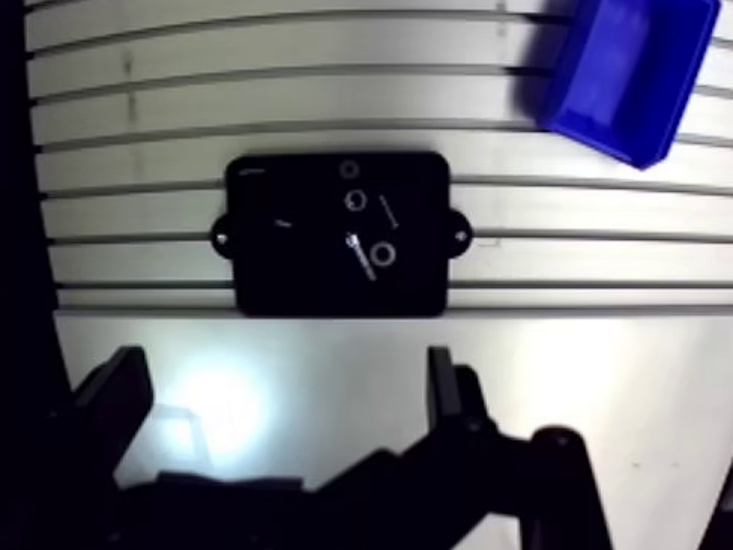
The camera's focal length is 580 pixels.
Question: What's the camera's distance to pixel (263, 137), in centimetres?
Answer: 50.8 centimetres

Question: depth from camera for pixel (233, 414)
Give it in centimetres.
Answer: 59.2 centimetres

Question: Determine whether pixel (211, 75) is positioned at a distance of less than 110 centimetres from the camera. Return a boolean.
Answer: true

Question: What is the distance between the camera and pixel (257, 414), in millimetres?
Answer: 589 millimetres

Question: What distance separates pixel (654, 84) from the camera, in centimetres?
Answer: 44.8 centimetres

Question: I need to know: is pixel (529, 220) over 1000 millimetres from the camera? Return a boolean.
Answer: false

